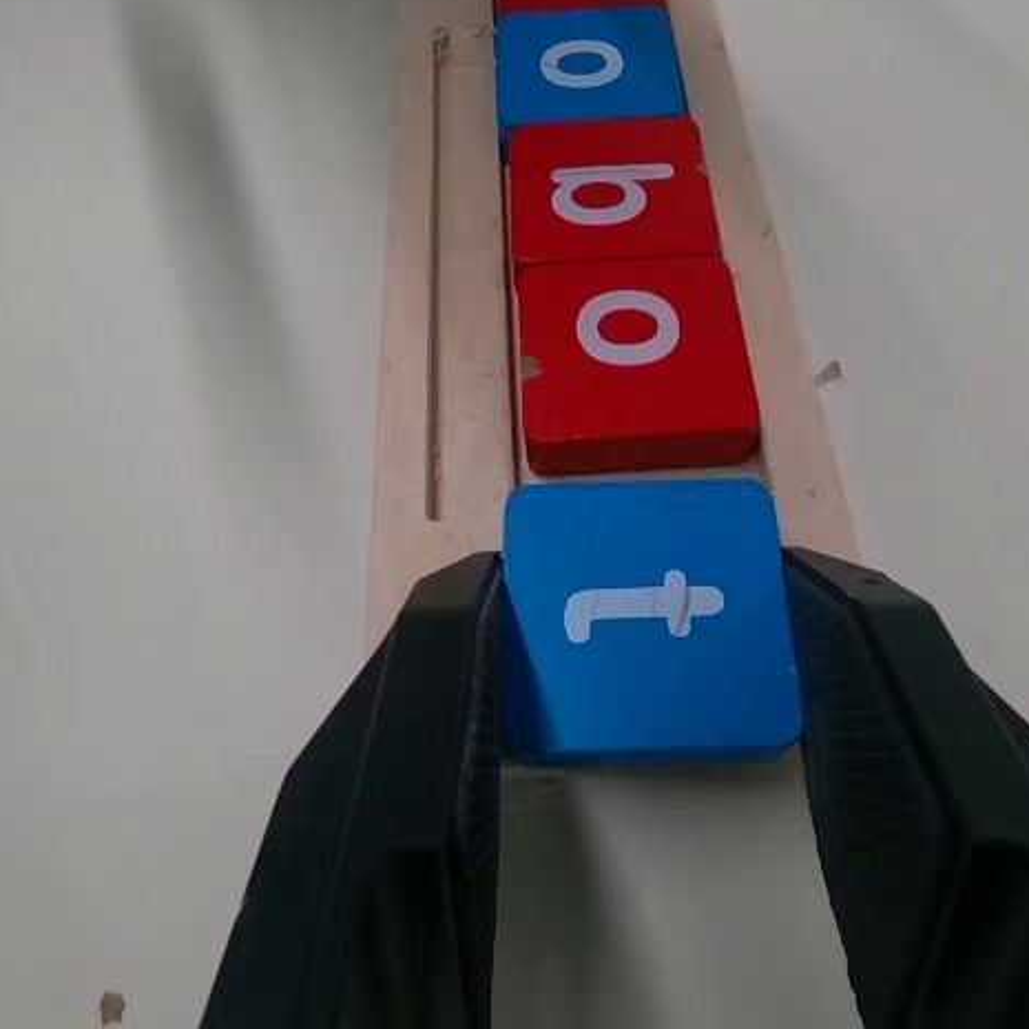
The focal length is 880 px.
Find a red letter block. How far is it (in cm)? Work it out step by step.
Location: (636, 366)
Endpoints: (522, 372), (747, 359)
Apparent size = √((747 - 522)² + (372 - 359)²) = 225 px
Actual size ≈ 2.9 cm
Distance = focal length × actual size / apparent size = 880 × 2.9 / 225 = 11.3 cm
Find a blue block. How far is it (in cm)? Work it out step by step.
Location: (649, 653)
Endpoints: (646, 482), (654, 761)
Apparent size = √((654 - 646)² + (761 - 482)²) = 279 px
Actual size ≈ 3.0 cm
Distance = focal length × actual size / apparent size = 880 × 3.0 / 279 = 9.5 cm
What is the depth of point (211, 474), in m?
0.129
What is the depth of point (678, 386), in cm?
11.1
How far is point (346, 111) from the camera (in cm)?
16.5
